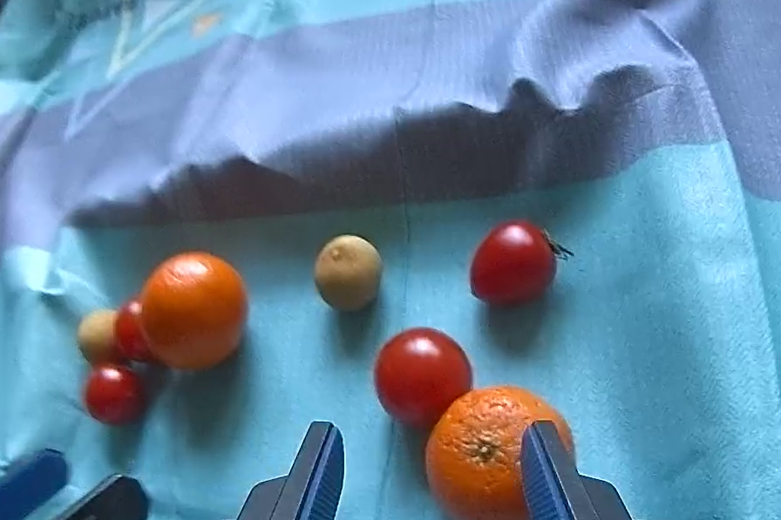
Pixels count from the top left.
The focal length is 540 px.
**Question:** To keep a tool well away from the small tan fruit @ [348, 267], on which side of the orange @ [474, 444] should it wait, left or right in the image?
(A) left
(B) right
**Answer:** B

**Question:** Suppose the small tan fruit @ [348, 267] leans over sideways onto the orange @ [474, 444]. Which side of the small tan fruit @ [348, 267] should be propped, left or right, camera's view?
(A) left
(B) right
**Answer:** B

